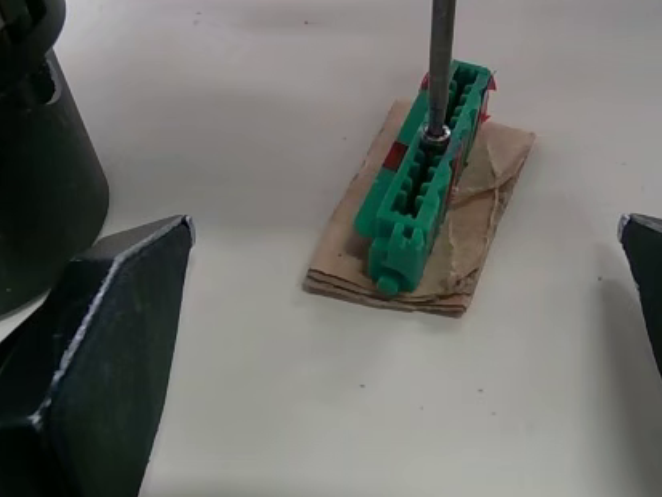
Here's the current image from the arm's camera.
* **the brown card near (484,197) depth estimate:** 11.5 centimetres
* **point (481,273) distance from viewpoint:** 10.5 centimetres
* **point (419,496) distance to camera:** 8.4 centimetres
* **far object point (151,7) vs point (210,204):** point (151,7)
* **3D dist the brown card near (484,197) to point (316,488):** 5.9 centimetres
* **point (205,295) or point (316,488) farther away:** point (205,295)
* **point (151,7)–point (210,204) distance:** 7.9 centimetres
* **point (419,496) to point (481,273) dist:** 3.8 centimetres
